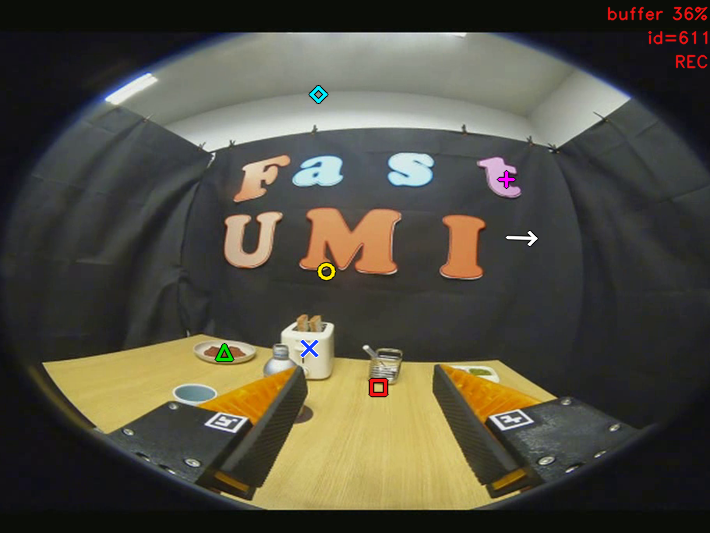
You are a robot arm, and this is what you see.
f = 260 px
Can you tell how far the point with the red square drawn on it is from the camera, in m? 0.607
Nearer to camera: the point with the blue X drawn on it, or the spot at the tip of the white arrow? point with the blue X drawn on it
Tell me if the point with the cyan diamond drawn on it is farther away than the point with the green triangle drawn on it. yes
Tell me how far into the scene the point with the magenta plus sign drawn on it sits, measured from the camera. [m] 0.856
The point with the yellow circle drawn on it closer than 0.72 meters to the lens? no
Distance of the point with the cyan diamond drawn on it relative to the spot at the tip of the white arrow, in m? 1.803
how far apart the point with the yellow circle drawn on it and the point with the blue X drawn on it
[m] 0.392
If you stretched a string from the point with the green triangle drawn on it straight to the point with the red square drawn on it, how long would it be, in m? 0.531
